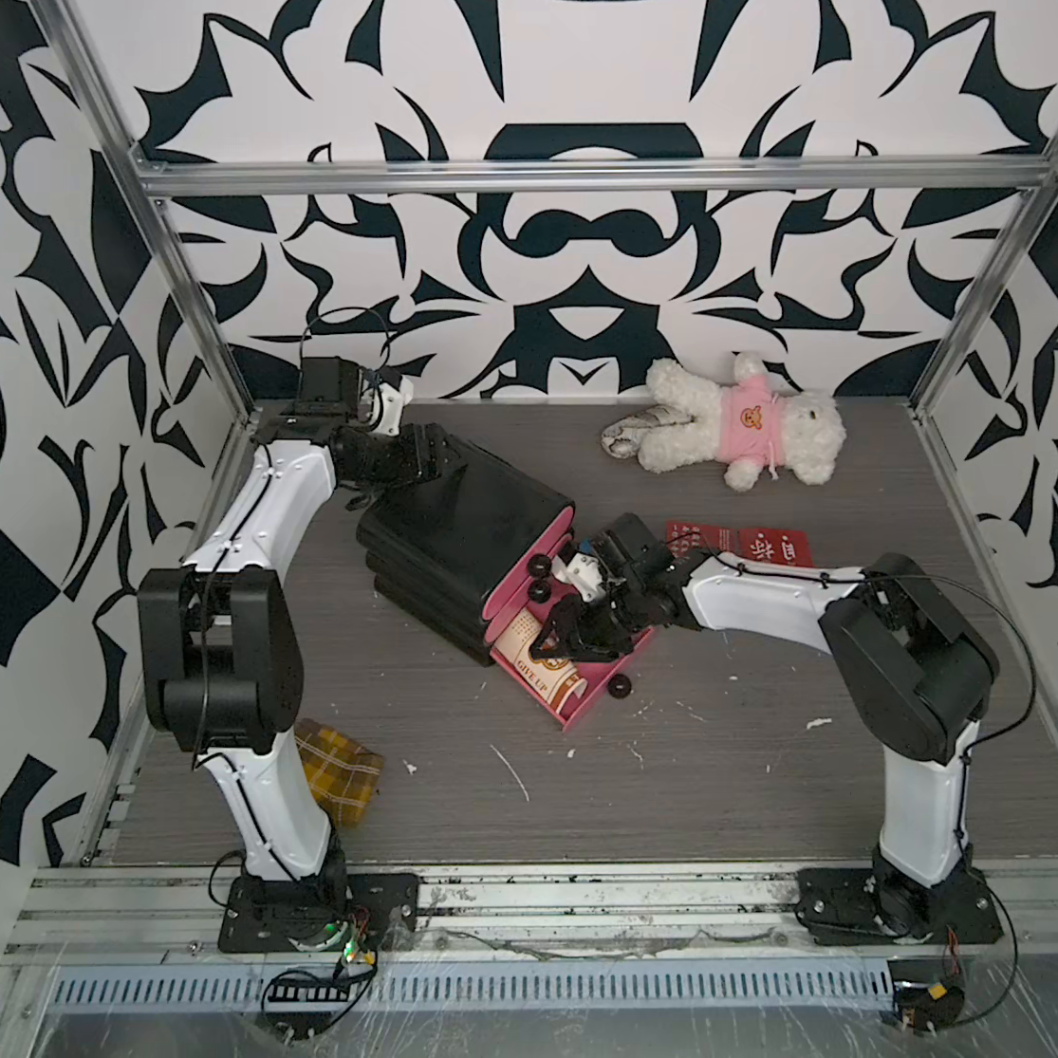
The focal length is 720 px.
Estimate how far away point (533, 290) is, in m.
1.10
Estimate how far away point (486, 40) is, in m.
0.83
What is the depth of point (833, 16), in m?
0.82
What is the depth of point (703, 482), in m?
1.11
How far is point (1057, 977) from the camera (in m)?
0.72
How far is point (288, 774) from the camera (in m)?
0.59
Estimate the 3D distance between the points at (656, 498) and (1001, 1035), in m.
0.72
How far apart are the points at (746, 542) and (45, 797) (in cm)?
92.1
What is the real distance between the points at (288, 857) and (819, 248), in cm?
100.2
